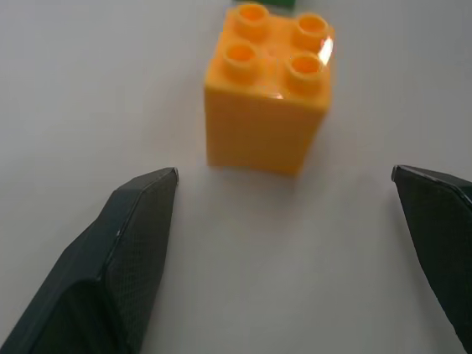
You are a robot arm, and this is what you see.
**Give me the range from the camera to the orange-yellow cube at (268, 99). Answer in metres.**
About 0.079 m

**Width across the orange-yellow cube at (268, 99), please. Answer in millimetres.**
About 30 mm

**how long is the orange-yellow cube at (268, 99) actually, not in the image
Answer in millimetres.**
About 45 mm

